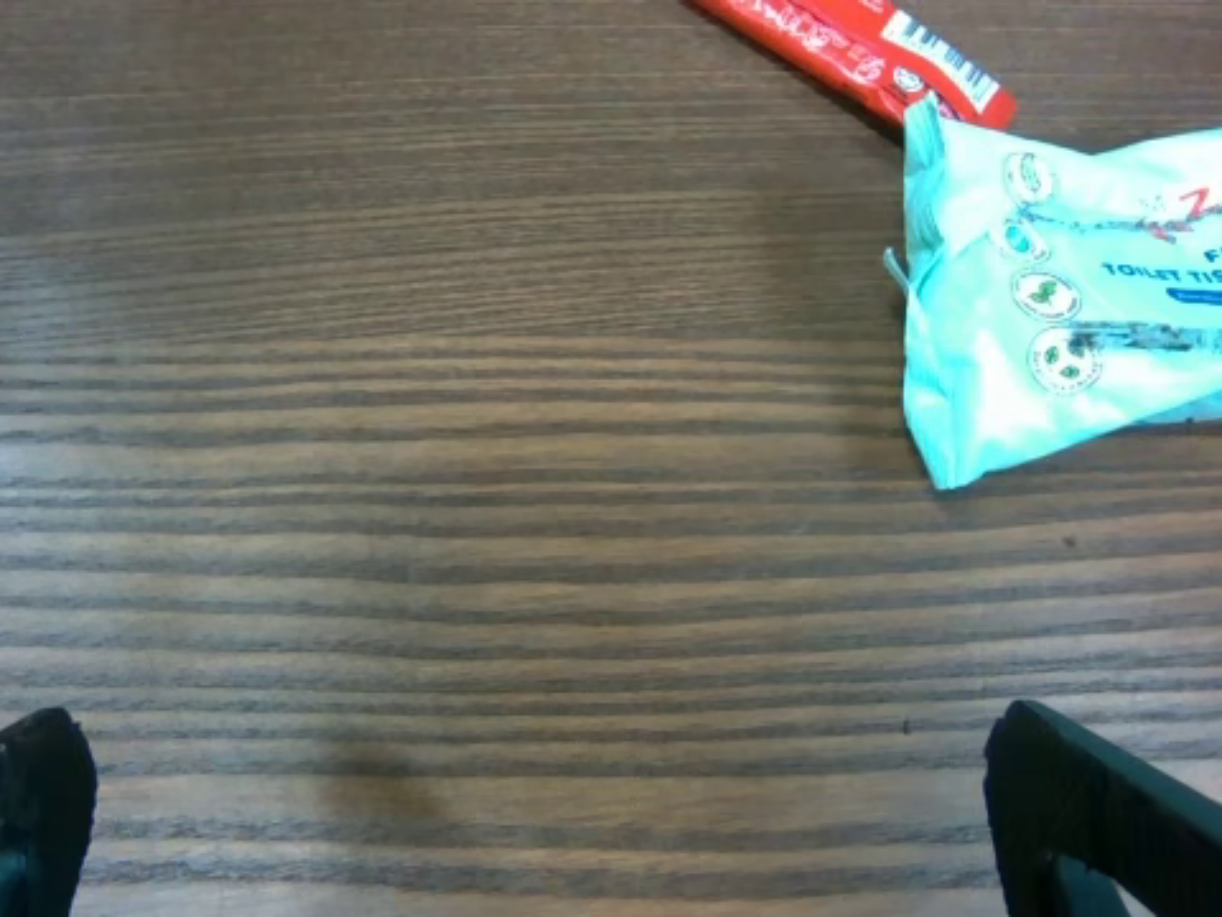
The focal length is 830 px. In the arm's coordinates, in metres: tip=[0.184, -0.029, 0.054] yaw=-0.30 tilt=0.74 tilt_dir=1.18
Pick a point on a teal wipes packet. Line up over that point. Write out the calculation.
Teal wipes packet: pixel (1144, 276)
Going straight down, the gripper lands at: (522, 730)
Error right in the image ≈ 0.129 m
Error up in the image ≈ 0.093 m
Image right, in the arm's axes = (cos(yaw), sin(yaw)) = (cos(-0.30), sin(-0.30)) = (0.955, -0.296)
Image up, in the arm's axes = (-sin(yaw), cos(yaw)) = (0.296, 0.955)
Move = error right × image right + error up × image up = 0.129 × (0.955, -0.296) + 0.093 × (0.296, 0.955) = (0.151, 0.051) m
New position = tip + move = (0.184, -0.029) + (0.151, 0.051) = (0.335, 0.022) m
Distance to move = √(0.151² + 0.051²) = 0.159 m
Lined up already (within 0.02 m)? 0.159 ≥ 0.02, so no
